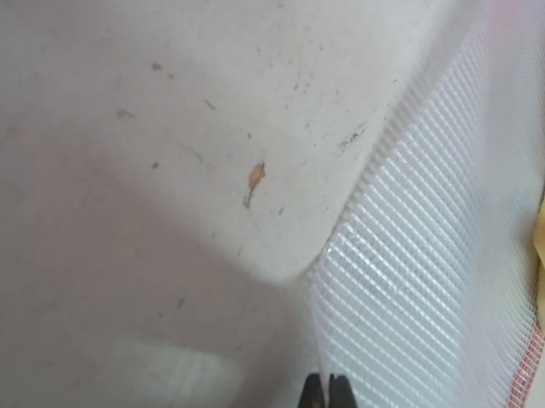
Question: Identify whichever of the spot at (106, 133) and the spot at (536, 37) lies farther from the camera.
Answer: spot at (536, 37)

Question: Is the spot at (362, 372) farther from the camera than the spot at (194, 98)?
Answer: yes

Question: Is it the spot at (429, 201) or the spot at (210, 194) that's closer to the camera?
Answer: spot at (210, 194)

